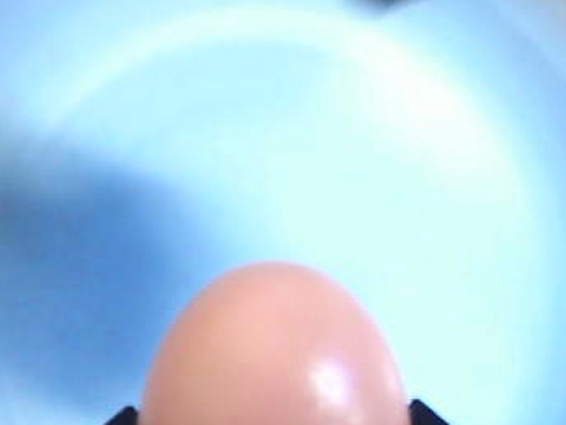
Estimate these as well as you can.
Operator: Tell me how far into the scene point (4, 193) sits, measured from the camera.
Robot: approx. 22.9 cm
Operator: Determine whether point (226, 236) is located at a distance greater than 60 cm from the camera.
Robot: no
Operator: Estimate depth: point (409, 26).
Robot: approx. 25.9 cm
